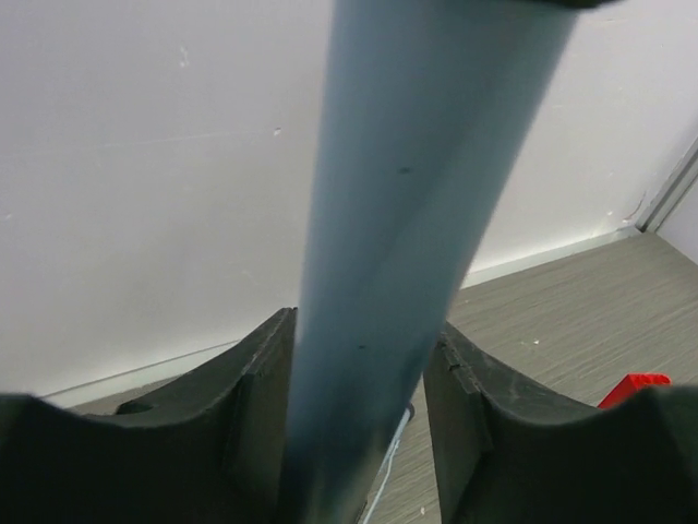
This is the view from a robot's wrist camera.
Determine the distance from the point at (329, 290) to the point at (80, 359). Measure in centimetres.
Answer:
43.1 centimeters
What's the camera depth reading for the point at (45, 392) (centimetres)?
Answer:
44.4 centimeters
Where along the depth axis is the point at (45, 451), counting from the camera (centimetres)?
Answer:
3.9 centimeters
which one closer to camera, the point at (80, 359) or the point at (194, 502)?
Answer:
the point at (194, 502)
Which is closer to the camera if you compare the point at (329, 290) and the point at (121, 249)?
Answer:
the point at (329, 290)
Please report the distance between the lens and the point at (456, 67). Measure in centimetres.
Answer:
6.4 centimeters
